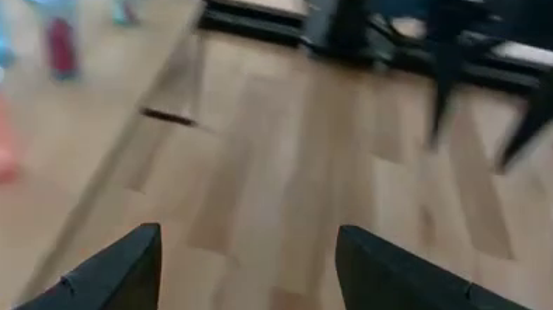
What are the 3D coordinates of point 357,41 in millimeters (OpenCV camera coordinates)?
(109, -157, 654)

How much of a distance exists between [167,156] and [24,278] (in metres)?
0.281

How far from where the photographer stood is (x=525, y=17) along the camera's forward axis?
10.76 inches

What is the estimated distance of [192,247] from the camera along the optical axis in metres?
0.386

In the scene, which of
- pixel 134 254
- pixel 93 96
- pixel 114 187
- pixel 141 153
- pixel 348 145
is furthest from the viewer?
pixel 348 145

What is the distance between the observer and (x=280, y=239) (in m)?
0.412

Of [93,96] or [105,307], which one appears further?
[93,96]

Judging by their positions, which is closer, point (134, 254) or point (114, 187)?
point (134, 254)

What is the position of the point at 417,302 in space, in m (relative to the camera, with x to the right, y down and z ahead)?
(0.022, 0.024, 0.076)

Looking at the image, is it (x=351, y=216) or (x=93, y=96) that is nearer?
(x=93, y=96)

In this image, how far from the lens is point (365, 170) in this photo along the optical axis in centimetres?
50.2

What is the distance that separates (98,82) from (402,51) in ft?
1.553

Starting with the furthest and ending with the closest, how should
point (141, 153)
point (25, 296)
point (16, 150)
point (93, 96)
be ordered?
1. point (141, 153)
2. point (93, 96)
3. point (16, 150)
4. point (25, 296)

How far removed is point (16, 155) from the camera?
22.4 cm

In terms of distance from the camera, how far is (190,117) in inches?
20.13

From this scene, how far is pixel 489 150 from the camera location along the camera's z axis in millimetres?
568

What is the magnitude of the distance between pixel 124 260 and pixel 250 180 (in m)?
0.379

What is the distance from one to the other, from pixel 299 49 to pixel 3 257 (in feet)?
1.762

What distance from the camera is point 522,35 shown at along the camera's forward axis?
283 mm

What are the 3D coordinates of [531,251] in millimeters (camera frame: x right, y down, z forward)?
(239, 93, 462)

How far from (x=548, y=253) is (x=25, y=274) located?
0.462 meters

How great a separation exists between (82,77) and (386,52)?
0.459 metres

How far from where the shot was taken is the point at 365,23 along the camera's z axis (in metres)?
0.646
